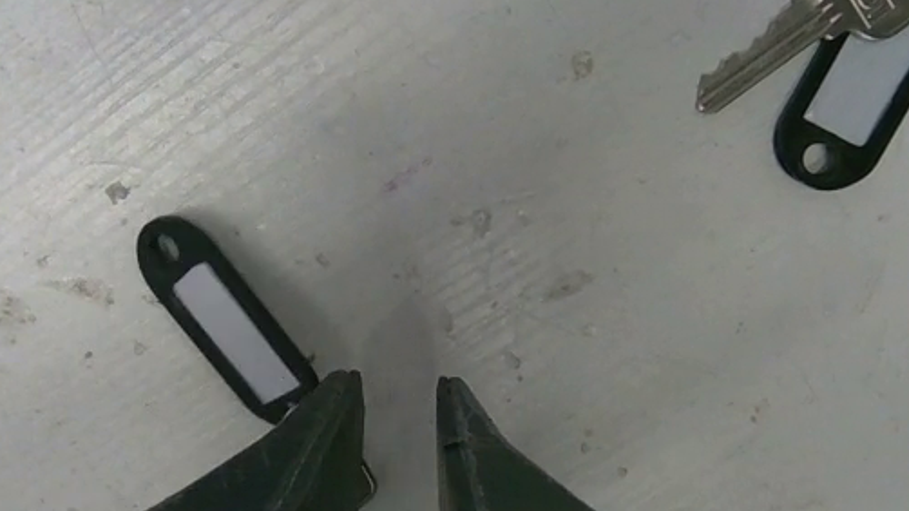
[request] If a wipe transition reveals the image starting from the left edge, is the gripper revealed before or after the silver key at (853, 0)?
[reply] before
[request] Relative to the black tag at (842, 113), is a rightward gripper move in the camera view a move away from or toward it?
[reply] toward
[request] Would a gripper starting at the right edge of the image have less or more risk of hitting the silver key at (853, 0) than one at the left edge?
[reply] more
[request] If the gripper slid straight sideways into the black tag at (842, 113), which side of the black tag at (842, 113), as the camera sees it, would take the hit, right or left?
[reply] left
